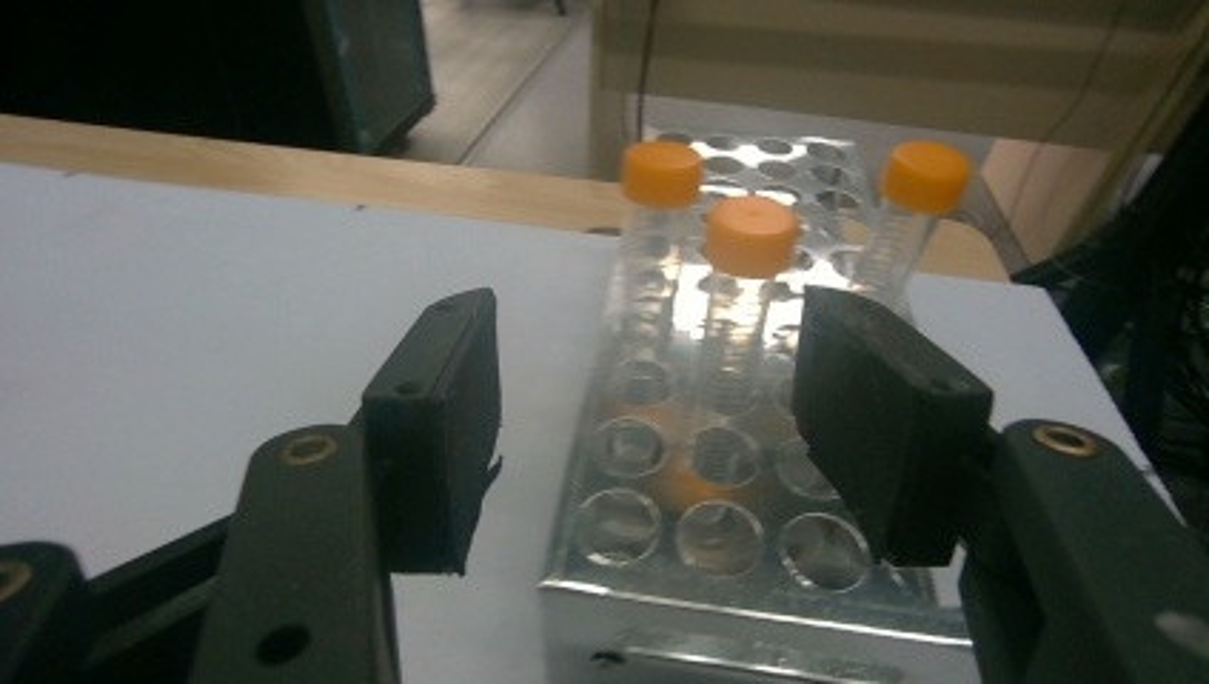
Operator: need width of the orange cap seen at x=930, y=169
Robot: About 1.9cm.
